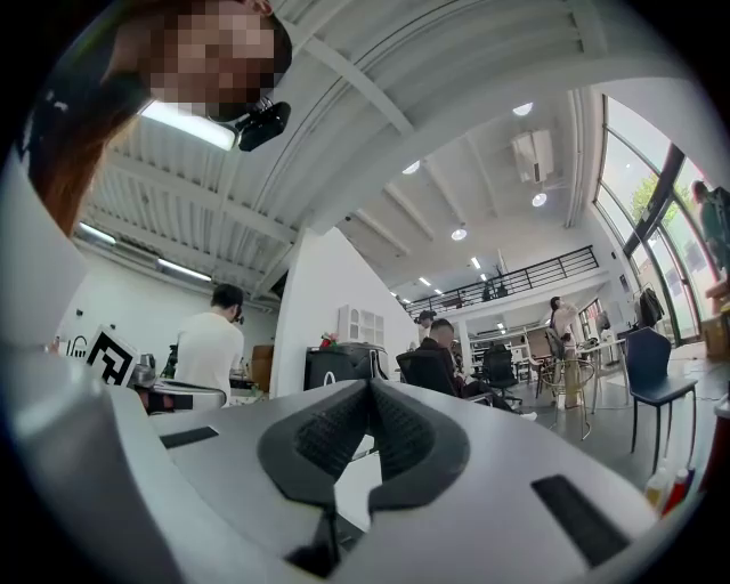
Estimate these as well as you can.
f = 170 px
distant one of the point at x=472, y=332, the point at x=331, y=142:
point at x=472, y=332
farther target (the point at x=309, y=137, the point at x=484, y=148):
point at x=484, y=148
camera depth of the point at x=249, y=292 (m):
3.8
